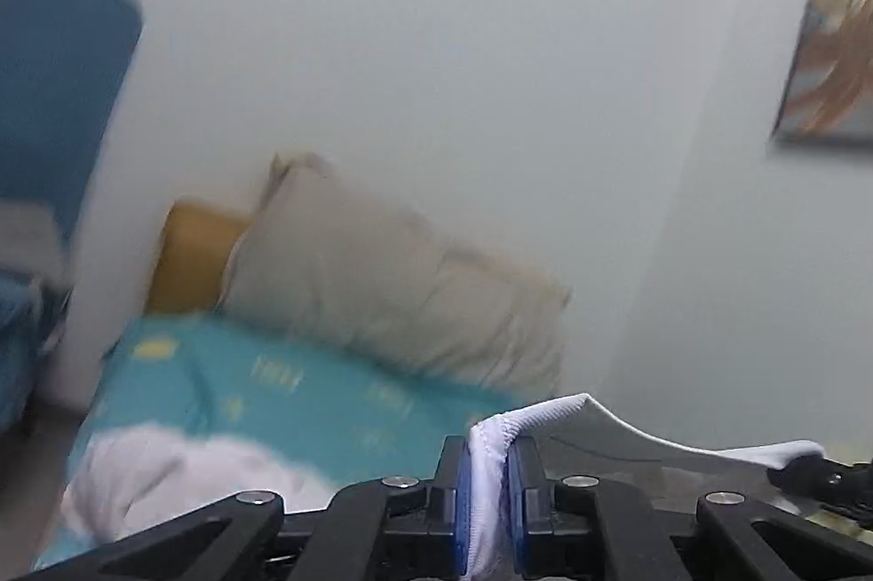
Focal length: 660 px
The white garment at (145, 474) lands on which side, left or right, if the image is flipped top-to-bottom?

left

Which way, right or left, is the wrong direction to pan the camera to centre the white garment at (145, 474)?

right

